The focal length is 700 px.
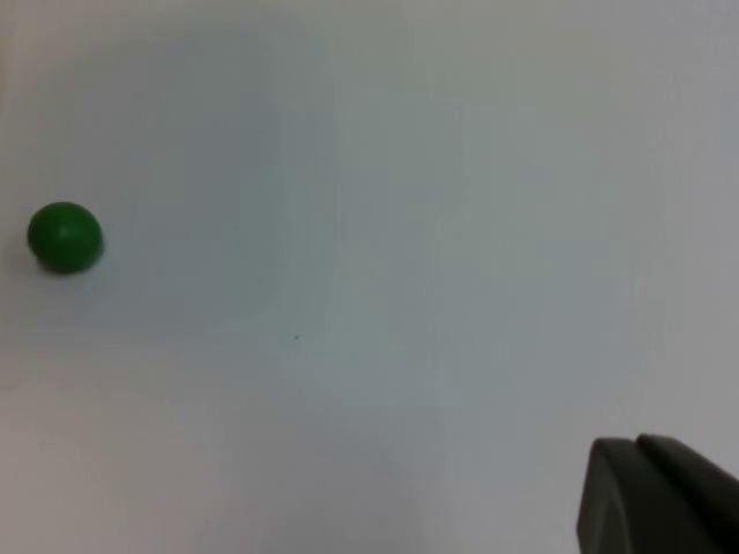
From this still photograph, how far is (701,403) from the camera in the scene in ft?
1.302

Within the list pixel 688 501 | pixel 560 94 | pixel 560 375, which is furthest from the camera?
pixel 560 94

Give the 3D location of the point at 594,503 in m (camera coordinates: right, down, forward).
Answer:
(0.037, 0.034, 0.115)

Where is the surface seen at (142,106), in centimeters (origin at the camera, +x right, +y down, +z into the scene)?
(-17.6, -14.9, 55.4)

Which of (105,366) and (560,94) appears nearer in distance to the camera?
(105,366)

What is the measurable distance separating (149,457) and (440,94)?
1.107ft

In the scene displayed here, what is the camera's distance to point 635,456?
0.110m

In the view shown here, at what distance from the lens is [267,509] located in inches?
14.88

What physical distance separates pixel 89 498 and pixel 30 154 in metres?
0.280

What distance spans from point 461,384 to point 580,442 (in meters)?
0.072

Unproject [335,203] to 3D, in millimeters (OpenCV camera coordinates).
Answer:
(-23, -65, 490)

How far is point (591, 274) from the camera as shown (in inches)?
17.60

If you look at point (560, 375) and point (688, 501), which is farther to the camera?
point (560, 375)

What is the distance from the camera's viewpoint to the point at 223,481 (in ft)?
1.271

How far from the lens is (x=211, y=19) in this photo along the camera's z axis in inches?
24.03

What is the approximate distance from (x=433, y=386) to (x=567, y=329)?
0.090m

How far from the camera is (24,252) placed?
482 millimetres

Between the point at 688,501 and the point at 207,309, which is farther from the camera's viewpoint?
the point at 207,309

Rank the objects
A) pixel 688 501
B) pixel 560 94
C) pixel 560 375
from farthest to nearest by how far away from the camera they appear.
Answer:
pixel 560 94 > pixel 560 375 > pixel 688 501

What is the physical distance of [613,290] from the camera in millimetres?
440

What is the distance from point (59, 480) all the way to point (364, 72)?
36.8 centimetres

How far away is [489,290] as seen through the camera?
44.5 centimetres

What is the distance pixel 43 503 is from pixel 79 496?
0.76 inches
